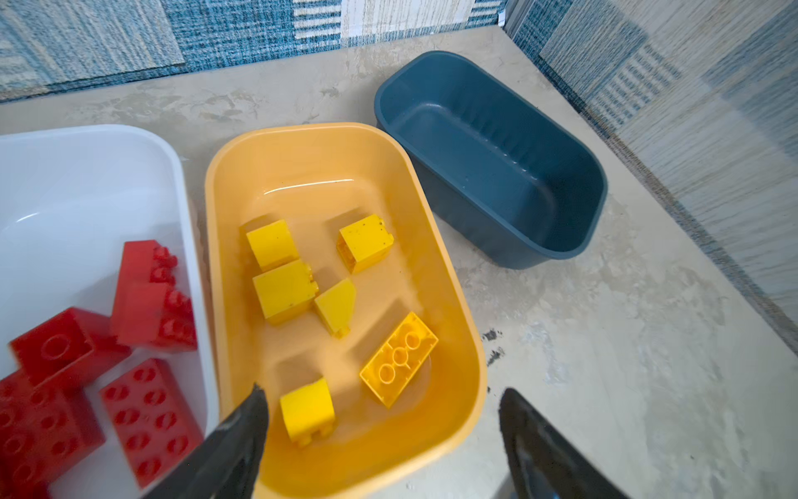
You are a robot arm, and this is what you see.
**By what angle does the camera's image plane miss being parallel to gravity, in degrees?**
62°

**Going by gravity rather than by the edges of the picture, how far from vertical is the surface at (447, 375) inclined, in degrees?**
10°

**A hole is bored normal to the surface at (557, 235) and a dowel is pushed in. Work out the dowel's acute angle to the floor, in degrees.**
8°

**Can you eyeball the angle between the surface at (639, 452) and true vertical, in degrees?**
90°

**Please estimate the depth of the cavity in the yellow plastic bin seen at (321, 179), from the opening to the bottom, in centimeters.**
6.3 cm

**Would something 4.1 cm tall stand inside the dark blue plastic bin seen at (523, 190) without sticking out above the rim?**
Yes

